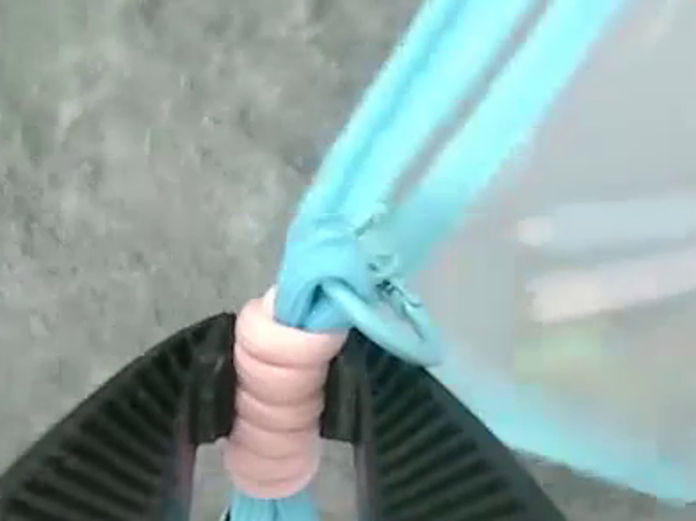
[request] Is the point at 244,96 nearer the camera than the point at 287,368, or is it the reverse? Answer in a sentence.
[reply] The point at 287,368 is closest.
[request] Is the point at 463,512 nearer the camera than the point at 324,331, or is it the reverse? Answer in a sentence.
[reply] The point at 463,512 is closest.
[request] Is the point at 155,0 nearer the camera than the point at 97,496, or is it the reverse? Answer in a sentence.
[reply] The point at 97,496 is closest.
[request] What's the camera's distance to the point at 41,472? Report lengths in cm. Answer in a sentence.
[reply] The point at 41,472 sits about 9.2 centimeters away.
